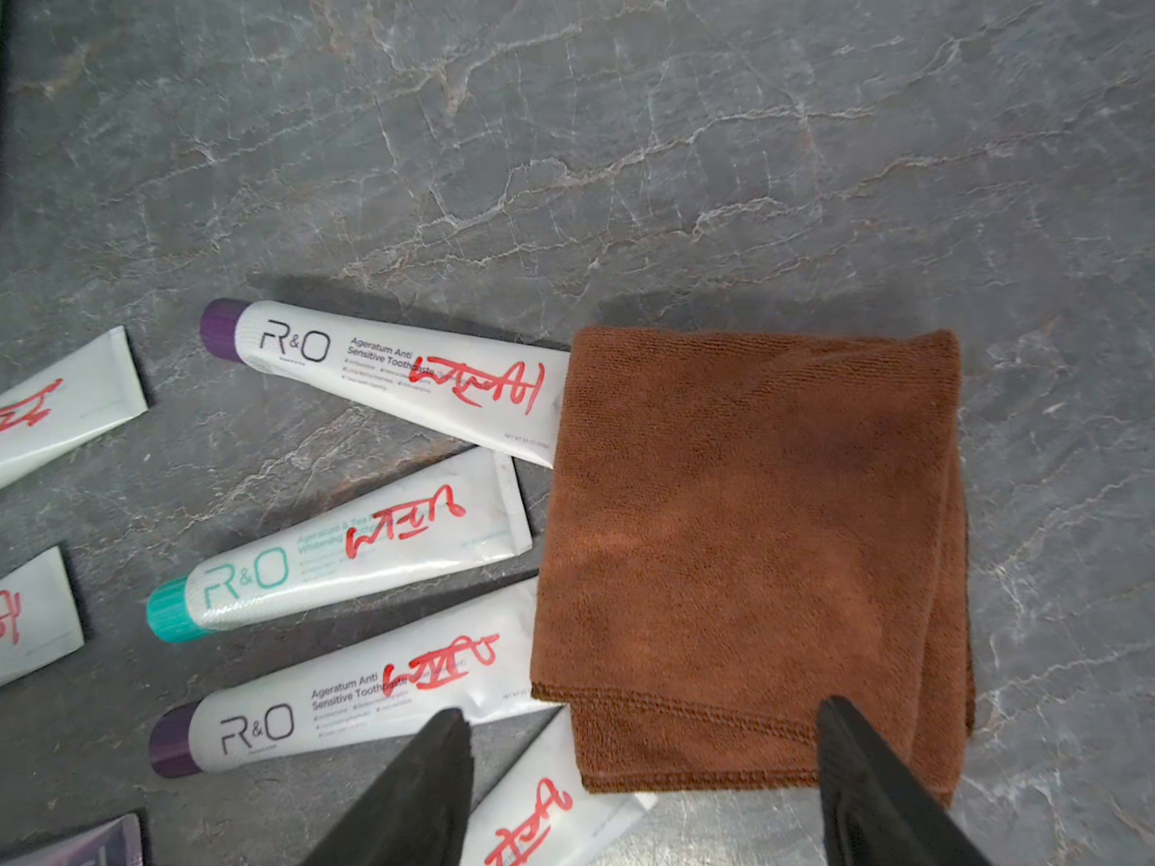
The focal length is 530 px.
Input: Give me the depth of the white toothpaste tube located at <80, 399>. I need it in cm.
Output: Looks like 25.8 cm.
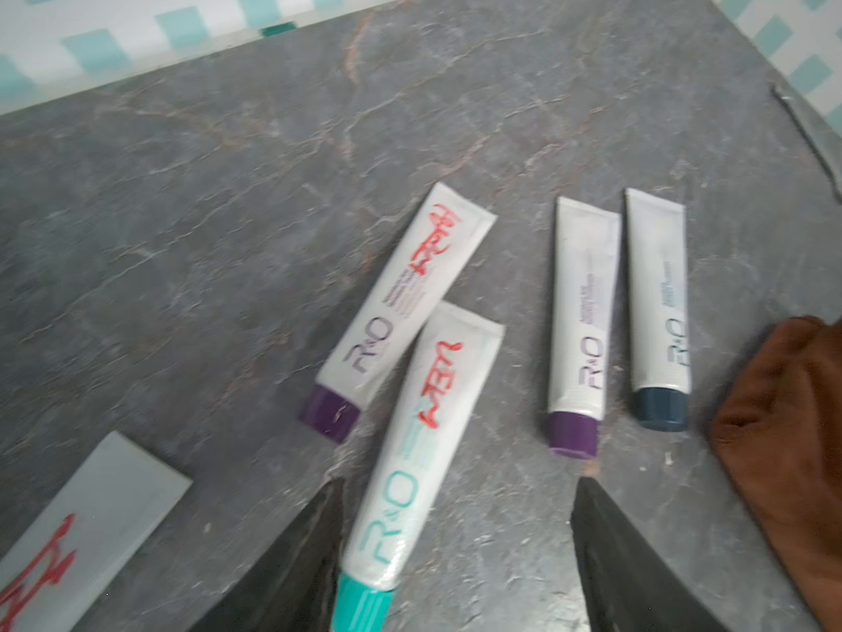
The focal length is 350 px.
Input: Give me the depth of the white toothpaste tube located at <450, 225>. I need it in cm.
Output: Looks like 23.0 cm.
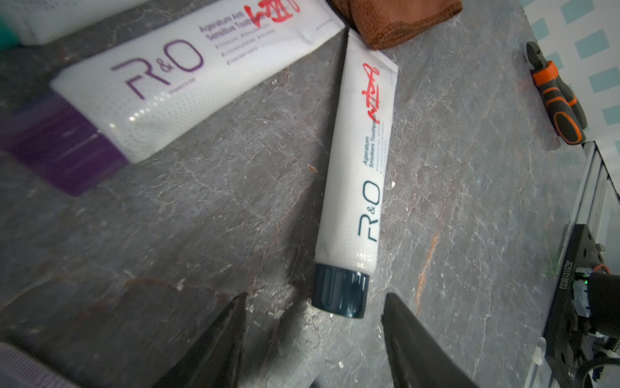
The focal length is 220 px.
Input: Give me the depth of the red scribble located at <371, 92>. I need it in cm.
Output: Looks like 14.1 cm.
